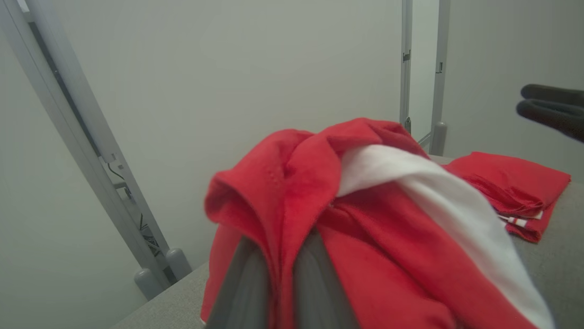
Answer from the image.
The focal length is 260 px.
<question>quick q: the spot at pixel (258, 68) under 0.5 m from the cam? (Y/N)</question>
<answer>N</answer>
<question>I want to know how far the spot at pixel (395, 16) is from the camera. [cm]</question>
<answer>93 cm</answer>
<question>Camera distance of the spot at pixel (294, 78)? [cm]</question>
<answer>72 cm</answer>
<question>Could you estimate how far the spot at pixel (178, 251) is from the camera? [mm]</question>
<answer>612 mm</answer>
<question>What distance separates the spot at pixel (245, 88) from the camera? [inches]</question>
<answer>25 in</answer>
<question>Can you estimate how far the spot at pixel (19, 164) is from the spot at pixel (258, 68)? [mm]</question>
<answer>492 mm</answer>
